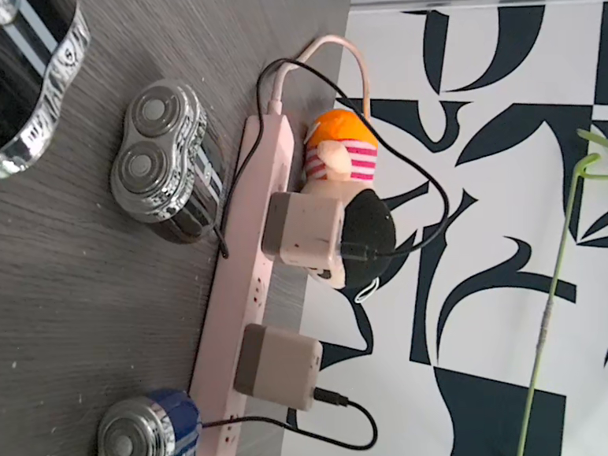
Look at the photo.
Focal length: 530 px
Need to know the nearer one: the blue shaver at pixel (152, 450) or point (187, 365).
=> The blue shaver at pixel (152, 450) sits closer.
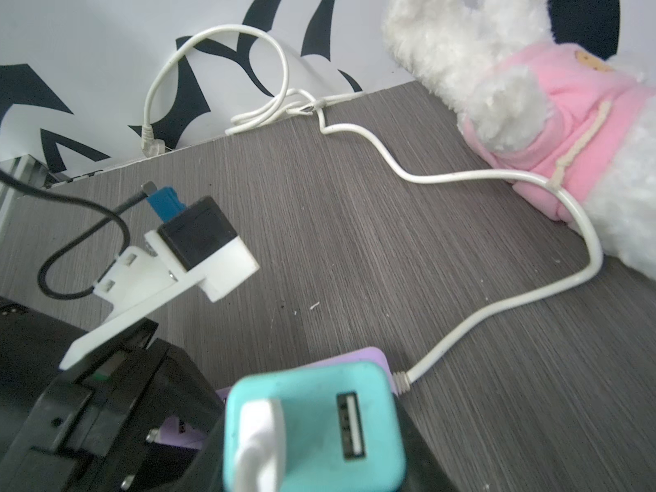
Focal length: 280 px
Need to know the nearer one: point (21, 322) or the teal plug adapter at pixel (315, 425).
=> The teal plug adapter at pixel (315, 425) sits closer.
